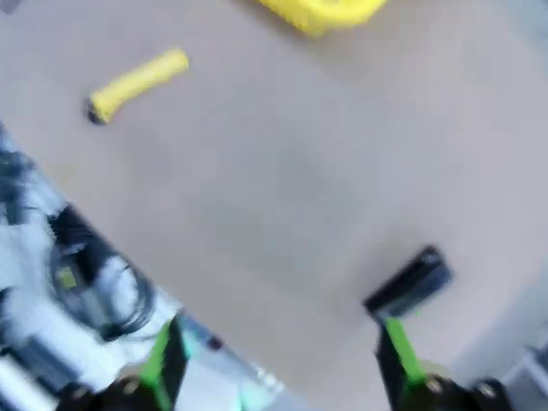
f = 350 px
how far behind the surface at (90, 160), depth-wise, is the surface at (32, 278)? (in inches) 7.8 inches
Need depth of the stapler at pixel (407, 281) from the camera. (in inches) 15.4 inches
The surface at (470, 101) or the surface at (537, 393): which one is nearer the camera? the surface at (470, 101)
